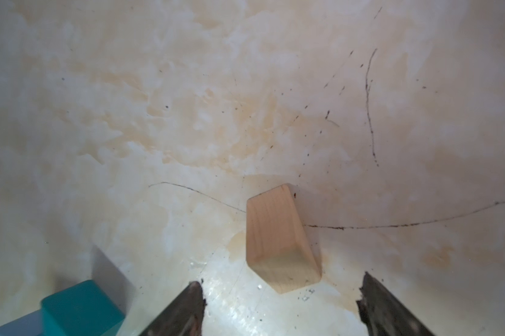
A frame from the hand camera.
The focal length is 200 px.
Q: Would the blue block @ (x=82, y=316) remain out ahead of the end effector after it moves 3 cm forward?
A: Nope.
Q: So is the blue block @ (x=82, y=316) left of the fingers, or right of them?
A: left
